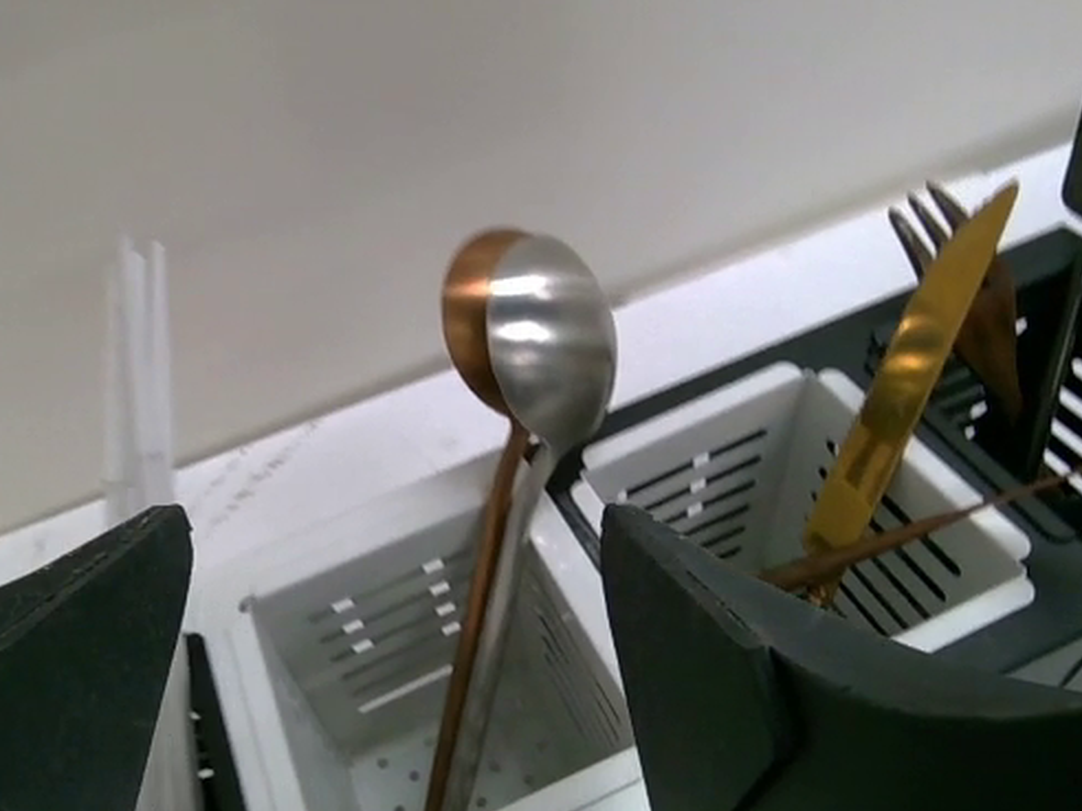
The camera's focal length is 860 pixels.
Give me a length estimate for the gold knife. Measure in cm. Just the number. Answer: 9.6
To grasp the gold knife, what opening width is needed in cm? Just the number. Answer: 1.4
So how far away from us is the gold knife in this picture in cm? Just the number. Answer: 21.1
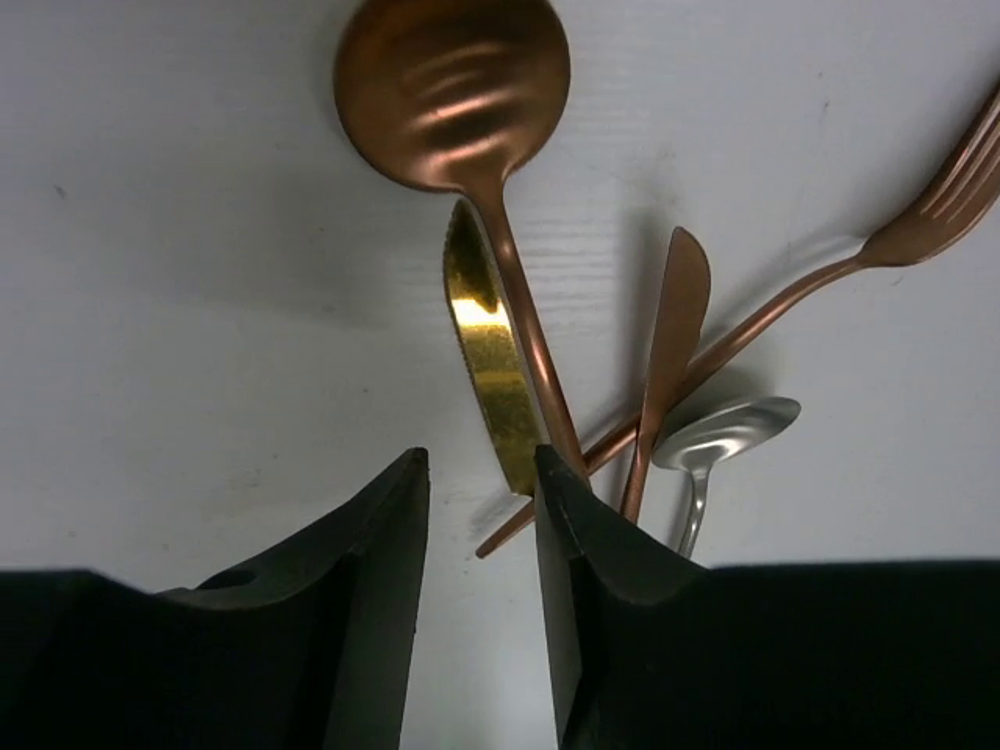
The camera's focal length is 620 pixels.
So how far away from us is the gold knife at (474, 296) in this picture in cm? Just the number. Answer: 16.8
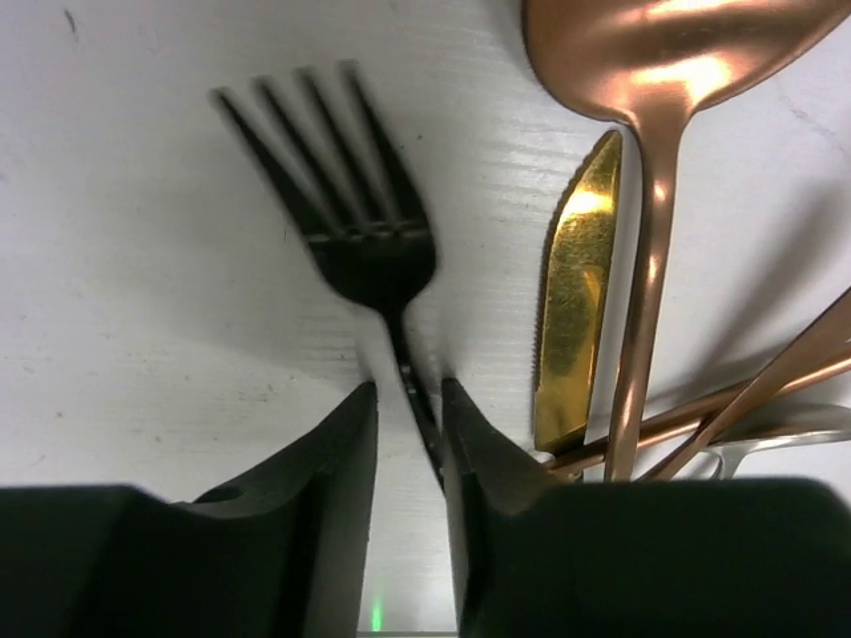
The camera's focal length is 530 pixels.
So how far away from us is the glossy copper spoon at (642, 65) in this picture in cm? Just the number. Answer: 8.4
